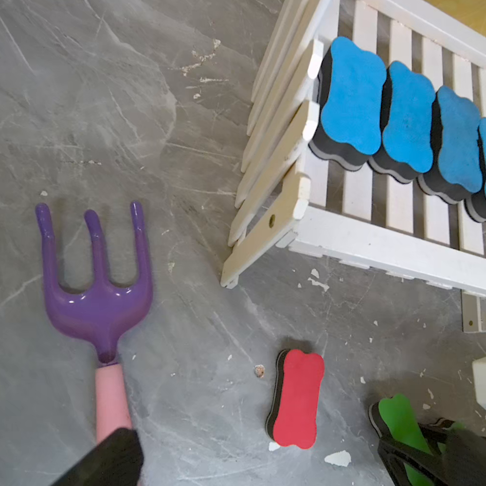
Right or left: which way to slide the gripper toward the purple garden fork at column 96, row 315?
left
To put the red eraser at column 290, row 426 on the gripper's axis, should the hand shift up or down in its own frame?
down
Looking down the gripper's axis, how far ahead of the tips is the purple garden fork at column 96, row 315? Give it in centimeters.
13.7
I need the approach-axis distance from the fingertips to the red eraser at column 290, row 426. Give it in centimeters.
11.6
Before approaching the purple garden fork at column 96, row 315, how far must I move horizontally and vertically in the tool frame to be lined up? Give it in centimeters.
14.2 left, then 5.3 down
